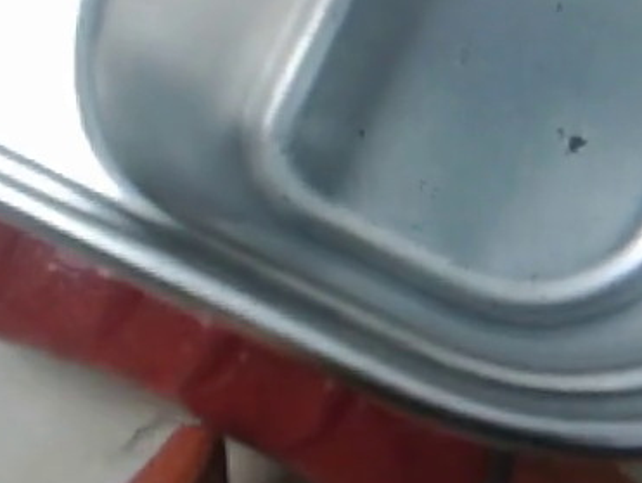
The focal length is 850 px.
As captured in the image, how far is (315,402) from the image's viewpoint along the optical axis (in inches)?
4.22

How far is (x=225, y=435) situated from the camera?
11.1 centimetres

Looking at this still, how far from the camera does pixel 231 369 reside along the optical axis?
10.8 centimetres

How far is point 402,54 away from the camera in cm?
13.5

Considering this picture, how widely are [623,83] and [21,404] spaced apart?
0.107m

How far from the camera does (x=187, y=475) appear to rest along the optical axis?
0.100 meters

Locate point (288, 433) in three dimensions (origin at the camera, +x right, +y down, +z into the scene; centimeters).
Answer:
(-0.4, 2.4, 10.8)

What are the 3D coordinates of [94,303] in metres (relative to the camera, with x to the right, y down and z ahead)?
(-0.029, 0.008, 0.110)

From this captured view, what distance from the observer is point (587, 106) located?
0.130 meters

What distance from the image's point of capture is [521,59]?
133mm

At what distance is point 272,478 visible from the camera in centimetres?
13.1

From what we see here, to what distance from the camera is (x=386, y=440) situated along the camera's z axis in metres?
0.107

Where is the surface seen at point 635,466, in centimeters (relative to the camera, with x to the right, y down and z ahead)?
(4.6, 3.3, 12.3)
